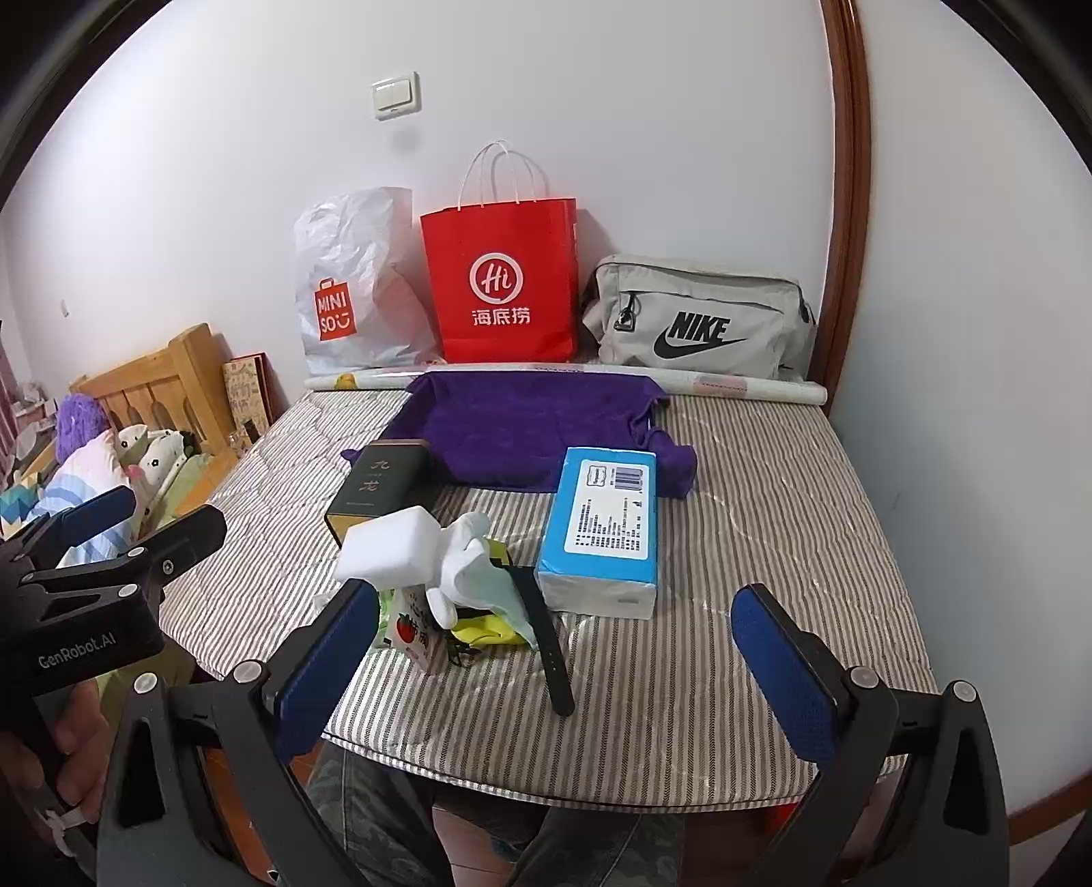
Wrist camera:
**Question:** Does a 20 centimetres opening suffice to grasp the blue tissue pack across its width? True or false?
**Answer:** true

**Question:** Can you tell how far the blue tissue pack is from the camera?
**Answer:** about 30.8 centimetres

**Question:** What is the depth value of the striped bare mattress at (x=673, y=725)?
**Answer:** about 25.6 centimetres

